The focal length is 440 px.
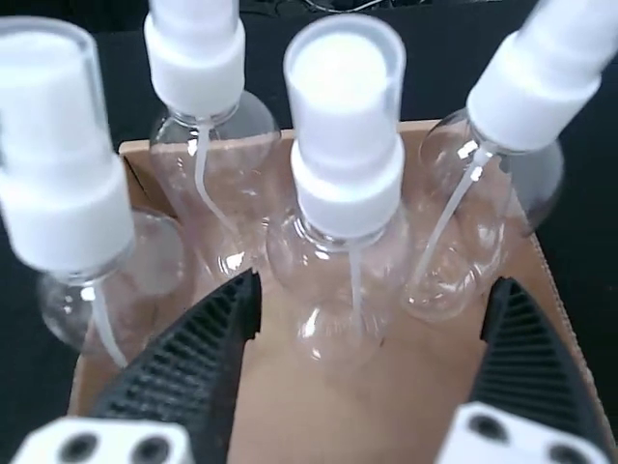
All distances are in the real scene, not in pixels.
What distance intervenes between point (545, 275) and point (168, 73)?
0.135 metres

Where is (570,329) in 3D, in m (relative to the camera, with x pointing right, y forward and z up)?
(0.086, 0.142, -0.033)

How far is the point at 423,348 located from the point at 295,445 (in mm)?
66

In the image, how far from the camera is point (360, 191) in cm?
8.6

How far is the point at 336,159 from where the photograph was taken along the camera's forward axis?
7.9cm

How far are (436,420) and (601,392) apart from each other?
0.230 ft

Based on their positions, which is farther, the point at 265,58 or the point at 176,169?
the point at 265,58

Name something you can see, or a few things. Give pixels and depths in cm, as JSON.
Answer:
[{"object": "cardboard box", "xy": [386, 417], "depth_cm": 17.6}]

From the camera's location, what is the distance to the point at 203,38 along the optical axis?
96 millimetres

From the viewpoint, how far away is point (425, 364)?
186mm

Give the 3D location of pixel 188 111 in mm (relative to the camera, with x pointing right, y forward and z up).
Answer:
(-29, 112, 29)

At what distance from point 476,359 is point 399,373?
0.033 meters

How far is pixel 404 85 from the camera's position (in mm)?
271

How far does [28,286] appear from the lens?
21.3cm

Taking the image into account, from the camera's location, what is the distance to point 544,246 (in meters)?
0.215

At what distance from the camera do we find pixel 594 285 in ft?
0.665

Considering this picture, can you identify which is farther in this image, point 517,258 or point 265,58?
point 265,58

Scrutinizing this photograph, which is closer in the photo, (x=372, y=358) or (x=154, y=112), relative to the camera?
(x=372, y=358)
